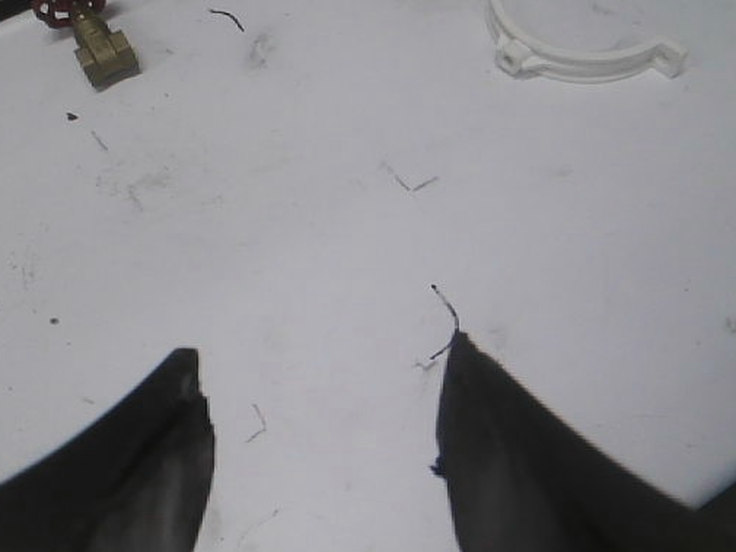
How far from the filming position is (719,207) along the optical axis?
0.39 m

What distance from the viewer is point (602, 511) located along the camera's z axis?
0.07 meters

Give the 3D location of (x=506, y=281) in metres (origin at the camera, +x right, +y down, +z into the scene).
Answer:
(0.072, 0.003, 0.379)

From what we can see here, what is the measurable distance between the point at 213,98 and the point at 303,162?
81 mm

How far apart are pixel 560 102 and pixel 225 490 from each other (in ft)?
0.95

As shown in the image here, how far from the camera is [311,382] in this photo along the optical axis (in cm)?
35.8

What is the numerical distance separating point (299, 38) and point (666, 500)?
43.9cm

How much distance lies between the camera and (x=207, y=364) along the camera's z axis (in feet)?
1.19

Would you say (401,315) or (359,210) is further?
(359,210)

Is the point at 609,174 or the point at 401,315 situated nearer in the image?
the point at 401,315

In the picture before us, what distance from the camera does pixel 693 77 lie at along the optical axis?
17.19 inches

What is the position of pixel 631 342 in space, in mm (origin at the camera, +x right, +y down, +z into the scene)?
(128, 32, 360)

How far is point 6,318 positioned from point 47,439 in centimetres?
7.5

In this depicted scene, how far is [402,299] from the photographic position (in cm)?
37.7

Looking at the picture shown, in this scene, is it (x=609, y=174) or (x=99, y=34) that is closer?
(x=609, y=174)

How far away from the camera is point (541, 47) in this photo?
43.3 centimetres

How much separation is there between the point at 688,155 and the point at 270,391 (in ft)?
0.87

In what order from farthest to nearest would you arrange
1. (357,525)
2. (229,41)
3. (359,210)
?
(229,41) > (359,210) > (357,525)

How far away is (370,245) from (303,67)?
0.466ft

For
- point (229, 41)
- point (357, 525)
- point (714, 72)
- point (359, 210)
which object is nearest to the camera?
point (357, 525)

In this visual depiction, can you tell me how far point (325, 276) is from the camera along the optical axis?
1.265ft

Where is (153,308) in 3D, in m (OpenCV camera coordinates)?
(-0.115, 0.017, 0.380)

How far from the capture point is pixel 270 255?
1.289ft
